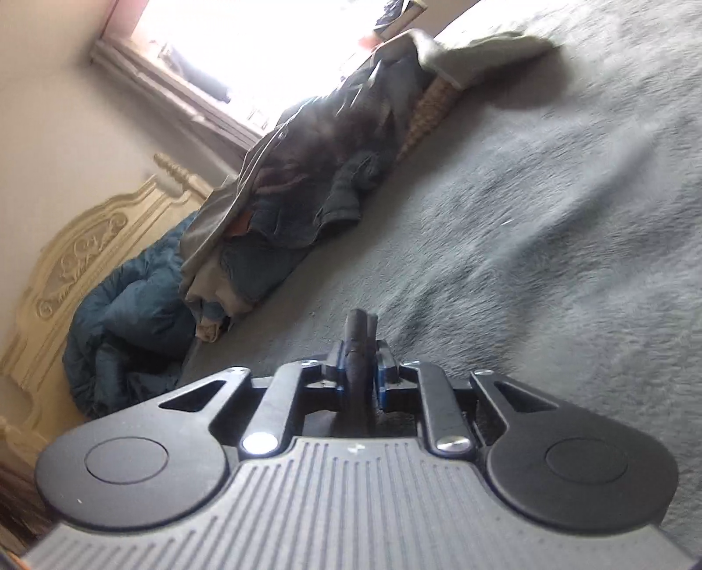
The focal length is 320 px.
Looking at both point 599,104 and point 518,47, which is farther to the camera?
point 518,47

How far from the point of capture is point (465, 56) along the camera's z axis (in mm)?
267

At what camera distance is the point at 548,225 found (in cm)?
14.4

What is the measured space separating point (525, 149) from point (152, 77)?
8.896ft

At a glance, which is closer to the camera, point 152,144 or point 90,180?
point 90,180

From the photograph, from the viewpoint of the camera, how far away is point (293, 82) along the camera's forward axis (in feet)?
7.895

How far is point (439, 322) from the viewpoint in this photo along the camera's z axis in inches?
6.68

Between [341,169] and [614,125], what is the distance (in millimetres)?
357

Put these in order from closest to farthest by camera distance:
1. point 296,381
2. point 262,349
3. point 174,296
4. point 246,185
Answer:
point 296,381, point 262,349, point 246,185, point 174,296

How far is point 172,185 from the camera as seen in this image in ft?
5.924

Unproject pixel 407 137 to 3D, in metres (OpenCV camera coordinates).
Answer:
(0.066, -0.173, 0.389)

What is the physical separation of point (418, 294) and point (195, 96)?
253.2 cm

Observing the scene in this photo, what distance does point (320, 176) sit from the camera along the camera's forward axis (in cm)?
47.8

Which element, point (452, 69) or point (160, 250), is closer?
point (452, 69)

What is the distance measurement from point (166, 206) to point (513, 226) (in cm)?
195.0

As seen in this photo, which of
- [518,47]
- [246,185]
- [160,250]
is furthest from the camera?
[160,250]

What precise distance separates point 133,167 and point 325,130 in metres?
1.907

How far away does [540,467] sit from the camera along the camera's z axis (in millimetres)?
49

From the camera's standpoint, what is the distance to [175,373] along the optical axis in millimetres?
841

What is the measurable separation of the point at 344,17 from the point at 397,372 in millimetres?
2854

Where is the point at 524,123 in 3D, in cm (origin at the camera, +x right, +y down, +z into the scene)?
(13.2, -11.8, 21.5)

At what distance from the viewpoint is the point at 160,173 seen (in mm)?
1789

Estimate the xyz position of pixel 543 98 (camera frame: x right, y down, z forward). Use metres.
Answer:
(0.156, -0.146, 0.212)
